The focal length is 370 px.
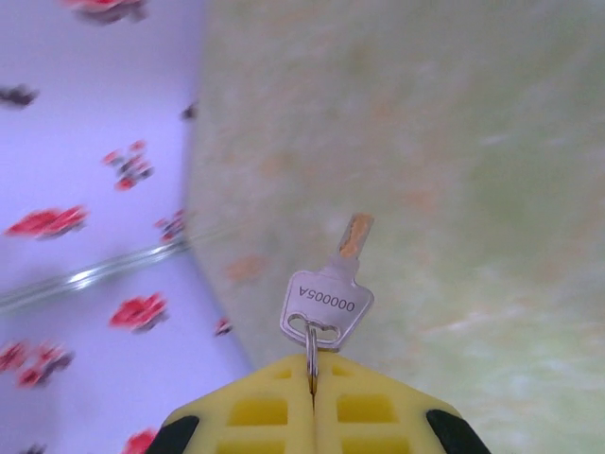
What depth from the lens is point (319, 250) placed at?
1.326 ft

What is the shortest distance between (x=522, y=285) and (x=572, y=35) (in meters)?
0.140

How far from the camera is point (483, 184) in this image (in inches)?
9.07

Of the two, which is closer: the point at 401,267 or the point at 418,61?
the point at 418,61

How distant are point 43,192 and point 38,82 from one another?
0.672ft

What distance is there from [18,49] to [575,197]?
21.26 inches

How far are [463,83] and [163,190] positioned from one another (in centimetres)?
63.9

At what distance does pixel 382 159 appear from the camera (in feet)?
0.955

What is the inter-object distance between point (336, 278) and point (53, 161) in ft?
1.964

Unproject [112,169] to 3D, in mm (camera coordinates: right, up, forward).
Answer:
(-327, 98, 619)

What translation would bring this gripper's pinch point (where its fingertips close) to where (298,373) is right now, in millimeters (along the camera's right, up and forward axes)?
(-3, 5, -13)

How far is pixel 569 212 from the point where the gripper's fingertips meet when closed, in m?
0.180

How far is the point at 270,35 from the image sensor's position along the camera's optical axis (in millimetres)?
356

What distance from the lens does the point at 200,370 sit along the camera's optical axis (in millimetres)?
796

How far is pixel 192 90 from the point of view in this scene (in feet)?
1.873

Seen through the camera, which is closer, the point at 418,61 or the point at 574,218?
the point at 574,218

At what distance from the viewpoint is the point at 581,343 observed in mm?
211

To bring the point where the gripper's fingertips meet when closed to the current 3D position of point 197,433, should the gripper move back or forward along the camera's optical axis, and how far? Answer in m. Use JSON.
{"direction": "back", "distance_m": 0.034}

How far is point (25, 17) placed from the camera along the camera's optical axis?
38.6cm

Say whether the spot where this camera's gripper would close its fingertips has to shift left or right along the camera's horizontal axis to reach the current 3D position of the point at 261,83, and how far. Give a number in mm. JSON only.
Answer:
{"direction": "left", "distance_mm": 49}

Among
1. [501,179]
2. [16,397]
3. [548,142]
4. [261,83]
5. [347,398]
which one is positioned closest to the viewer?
[347,398]

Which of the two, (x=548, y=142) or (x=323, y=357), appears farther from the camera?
(x=548, y=142)

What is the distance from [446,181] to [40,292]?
2.760 ft

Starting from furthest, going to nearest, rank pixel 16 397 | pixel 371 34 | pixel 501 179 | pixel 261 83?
pixel 16 397, pixel 261 83, pixel 371 34, pixel 501 179

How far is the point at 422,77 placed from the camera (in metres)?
0.241

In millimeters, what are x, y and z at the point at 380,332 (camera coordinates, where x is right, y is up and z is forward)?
(74, -103, 363)

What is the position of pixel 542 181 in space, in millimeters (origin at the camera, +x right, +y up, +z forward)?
(131, 26, 202)
